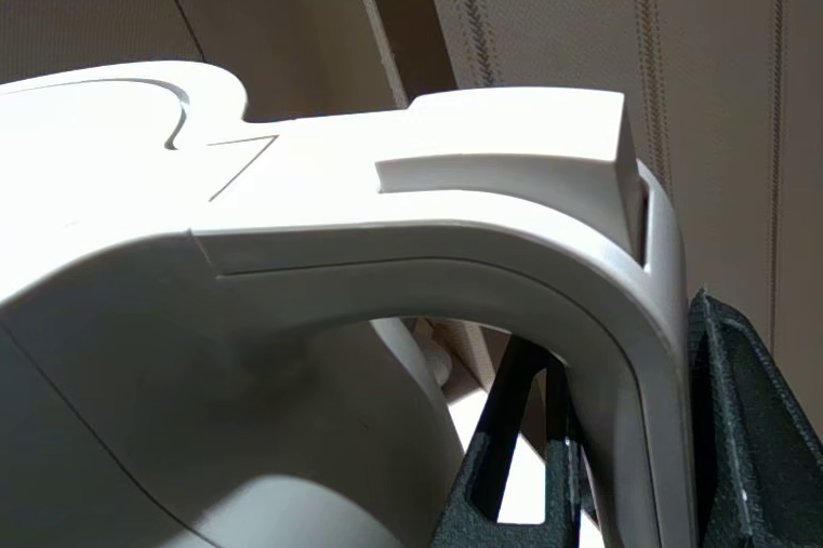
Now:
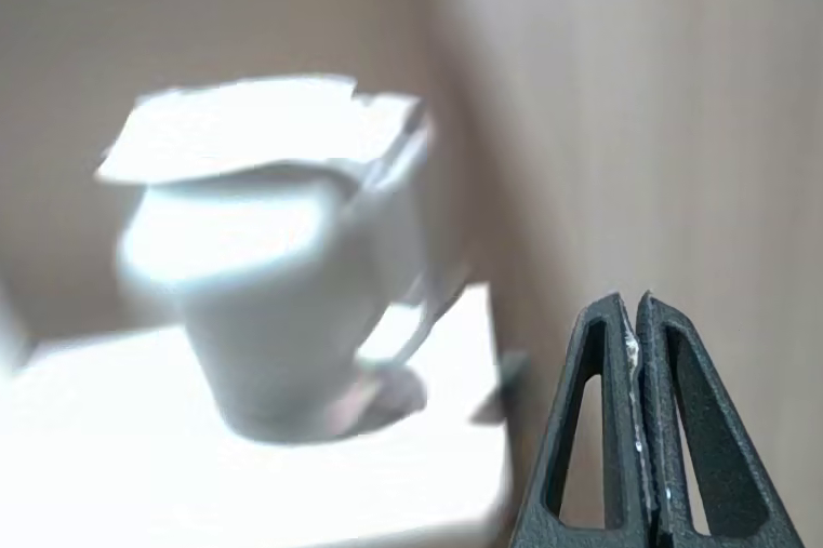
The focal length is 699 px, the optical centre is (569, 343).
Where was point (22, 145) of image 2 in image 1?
out of view
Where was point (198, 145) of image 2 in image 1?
out of view
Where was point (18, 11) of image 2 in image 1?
out of view
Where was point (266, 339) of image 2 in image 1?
out of view
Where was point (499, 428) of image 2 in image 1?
out of view
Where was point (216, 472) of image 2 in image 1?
out of view
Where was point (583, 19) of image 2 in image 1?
out of view
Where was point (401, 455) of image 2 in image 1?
out of view
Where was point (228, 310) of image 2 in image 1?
out of view
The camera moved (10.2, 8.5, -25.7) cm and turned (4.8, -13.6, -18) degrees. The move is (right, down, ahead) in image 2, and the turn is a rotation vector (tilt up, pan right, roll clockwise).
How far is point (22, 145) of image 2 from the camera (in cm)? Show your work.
In image 1: out of view, so can't triangulate
Depth by eye ≈ 60.7 cm
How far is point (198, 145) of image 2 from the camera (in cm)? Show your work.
In image 1: out of view, so can't triangulate
Depth by eye ≈ 34.4 cm
